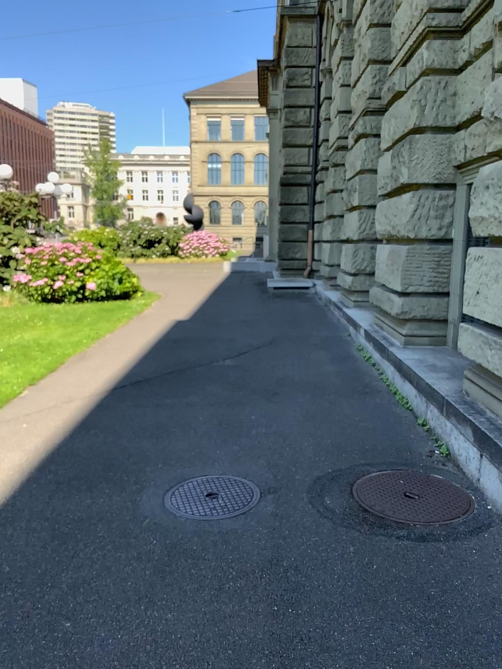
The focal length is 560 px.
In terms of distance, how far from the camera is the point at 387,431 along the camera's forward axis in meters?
4.09

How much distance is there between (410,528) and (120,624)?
144 centimetres

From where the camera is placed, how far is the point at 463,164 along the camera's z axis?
474 centimetres

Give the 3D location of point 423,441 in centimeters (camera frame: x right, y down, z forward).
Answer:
(120, 79, 388)

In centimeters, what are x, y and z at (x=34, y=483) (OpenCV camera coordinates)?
(-128, 93, 333)

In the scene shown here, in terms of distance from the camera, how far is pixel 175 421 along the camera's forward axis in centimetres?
434

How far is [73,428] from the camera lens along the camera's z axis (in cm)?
420

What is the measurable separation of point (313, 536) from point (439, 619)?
713 mm

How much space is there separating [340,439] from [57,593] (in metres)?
2.19

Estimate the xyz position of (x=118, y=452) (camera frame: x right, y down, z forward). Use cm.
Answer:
(-89, 84, 377)

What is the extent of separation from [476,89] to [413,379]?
7.86 ft

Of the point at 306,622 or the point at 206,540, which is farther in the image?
the point at 206,540

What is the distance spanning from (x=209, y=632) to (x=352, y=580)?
2.14 ft

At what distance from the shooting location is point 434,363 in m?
4.53

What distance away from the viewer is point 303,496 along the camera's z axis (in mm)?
3123

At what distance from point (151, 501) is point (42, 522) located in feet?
1.87

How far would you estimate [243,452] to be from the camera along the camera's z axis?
12.3 ft

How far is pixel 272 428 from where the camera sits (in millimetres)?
4160

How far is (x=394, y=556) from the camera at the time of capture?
8.32ft
